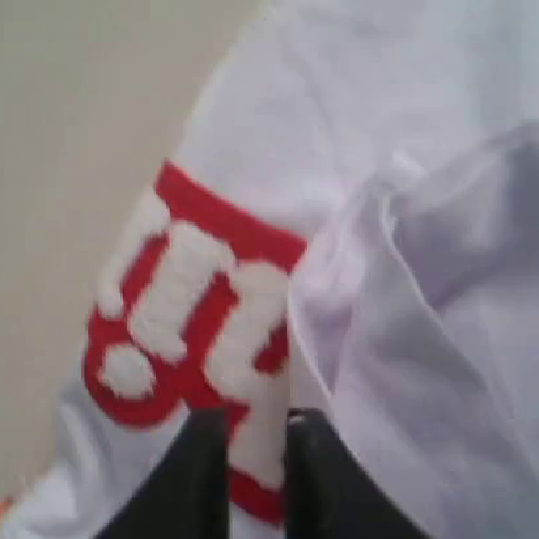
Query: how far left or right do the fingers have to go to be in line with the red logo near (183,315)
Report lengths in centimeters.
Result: left: 2.3
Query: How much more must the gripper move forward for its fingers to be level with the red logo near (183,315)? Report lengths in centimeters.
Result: 8.3
